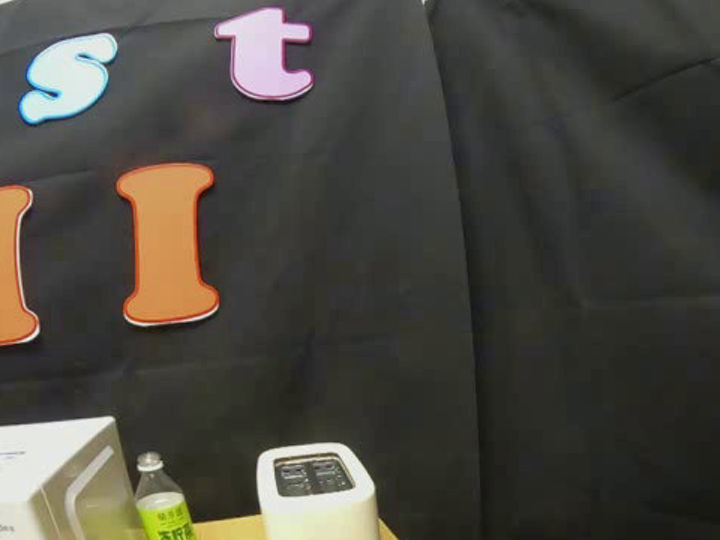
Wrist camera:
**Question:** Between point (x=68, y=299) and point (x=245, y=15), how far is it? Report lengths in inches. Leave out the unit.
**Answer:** 27.9

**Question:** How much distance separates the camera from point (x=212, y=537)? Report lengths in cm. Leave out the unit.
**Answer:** 56.7

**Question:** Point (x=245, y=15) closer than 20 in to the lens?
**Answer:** No.

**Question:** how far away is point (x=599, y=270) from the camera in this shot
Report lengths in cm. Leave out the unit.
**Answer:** 68.6

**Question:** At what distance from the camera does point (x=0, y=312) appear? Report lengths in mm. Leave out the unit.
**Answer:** 652

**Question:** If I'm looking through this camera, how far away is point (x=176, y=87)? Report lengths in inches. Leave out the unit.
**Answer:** 31.2

